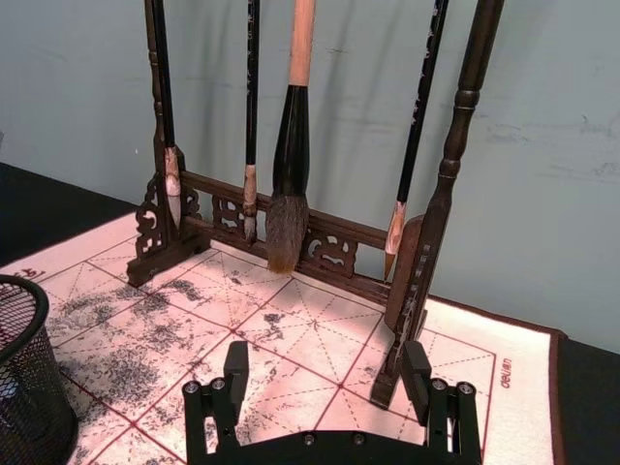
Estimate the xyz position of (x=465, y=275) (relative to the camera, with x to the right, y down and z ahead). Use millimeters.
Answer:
(159, 43, 383)

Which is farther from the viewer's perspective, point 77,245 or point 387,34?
point 77,245

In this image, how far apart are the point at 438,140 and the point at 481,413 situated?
22.8cm

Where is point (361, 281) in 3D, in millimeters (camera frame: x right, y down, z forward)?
(43, 39, 302)

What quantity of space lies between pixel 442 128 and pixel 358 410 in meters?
0.249

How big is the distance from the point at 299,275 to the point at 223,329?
0.111m

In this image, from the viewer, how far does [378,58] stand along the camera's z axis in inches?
13.68

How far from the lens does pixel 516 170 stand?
0.331 meters

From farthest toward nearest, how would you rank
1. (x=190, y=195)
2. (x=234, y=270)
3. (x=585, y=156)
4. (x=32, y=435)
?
(x=234, y=270) → (x=190, y=195) → (x=585, y=156) → (x=32, y=435)

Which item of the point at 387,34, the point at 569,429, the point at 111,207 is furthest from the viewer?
the point at 111,207

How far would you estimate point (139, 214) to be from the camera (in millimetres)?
361

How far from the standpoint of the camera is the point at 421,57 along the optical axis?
33.1 cm

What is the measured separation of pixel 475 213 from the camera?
35.9 centimetres

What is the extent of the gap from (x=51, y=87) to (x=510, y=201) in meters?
0.625

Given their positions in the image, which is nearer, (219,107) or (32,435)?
(32,435)

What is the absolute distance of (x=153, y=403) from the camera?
0.260m

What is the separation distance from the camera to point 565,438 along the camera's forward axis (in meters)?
0.256

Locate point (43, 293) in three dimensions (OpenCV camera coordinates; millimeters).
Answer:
(-145, 33, 206)

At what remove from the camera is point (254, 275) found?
1.335 feet

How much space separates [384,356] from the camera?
31.5 cm

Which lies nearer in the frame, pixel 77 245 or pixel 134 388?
pixel 134 388

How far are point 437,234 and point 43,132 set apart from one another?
24.95 inches

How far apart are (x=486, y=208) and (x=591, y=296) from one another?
0.394ft
